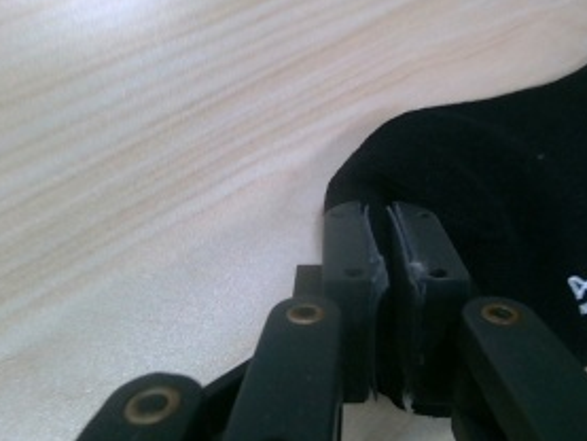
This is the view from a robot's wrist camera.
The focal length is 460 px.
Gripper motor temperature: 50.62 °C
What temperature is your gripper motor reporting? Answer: My gripper motor is reporting 50.62 °C.
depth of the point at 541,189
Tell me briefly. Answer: The depth of the point at 541,189 is 12.2 cm.
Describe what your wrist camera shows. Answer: A dark two-fingered gripper reaches in from the bottom of the view, with a piece of black fabric between its fingers. The fabric lies on a pale surface with a wood-grain pattern and has some white marking at the right edge of the view.
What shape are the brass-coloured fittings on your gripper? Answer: Round, like rings
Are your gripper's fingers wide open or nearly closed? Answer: Nearly closed
